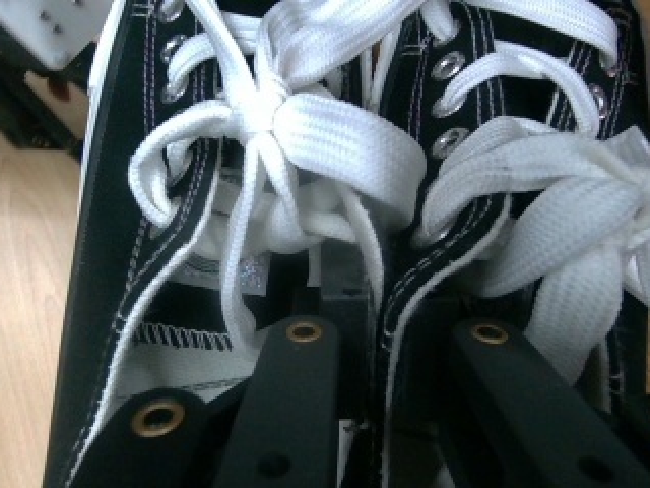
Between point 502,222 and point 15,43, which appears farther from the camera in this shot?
point 15,43

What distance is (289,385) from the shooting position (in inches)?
2.43

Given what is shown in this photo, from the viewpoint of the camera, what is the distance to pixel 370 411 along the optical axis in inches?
3.20

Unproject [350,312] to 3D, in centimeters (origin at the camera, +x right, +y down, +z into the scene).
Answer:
(0.5, 1.3, 8.3)

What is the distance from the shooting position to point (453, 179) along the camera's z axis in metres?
0.09

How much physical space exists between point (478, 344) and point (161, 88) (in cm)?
9.9

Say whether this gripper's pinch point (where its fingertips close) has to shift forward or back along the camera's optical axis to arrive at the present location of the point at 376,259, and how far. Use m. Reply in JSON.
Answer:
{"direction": "back", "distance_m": 0.026}

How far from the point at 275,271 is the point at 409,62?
0.07 m

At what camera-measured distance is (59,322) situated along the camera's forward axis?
0.31 meters

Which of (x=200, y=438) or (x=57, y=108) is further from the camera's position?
(x=57, y=108)

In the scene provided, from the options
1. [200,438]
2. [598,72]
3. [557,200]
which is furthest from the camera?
[598,72]

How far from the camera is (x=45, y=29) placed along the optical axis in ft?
0.71

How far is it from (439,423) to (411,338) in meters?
0.02

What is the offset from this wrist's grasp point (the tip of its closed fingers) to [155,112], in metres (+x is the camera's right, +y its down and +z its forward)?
(-0.053, -0.041, 0.002)

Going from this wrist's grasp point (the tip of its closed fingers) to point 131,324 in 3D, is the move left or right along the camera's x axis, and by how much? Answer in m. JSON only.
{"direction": "left", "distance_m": 0.051}

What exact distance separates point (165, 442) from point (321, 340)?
0.03 meters

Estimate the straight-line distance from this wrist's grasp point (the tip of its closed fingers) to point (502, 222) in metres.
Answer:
0.04

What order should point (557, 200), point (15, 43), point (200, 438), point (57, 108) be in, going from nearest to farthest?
1. point (200, 438)
2. point (557, 200)
3. point (15, 43)
4. point (57, 108)

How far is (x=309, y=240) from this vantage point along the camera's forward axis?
9.3 cm

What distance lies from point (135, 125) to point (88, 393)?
6.5 centimetres

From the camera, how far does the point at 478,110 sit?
0.10 m

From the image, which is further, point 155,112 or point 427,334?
point 155,112

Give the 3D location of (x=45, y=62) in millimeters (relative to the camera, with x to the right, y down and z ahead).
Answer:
(-142, -92, 223)

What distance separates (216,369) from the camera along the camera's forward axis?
0.11 m

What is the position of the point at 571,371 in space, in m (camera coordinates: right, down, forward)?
(0.045, 0.023, 0.081)

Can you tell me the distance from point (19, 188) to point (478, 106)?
35.6cm

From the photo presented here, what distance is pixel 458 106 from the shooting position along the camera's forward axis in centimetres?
10.3
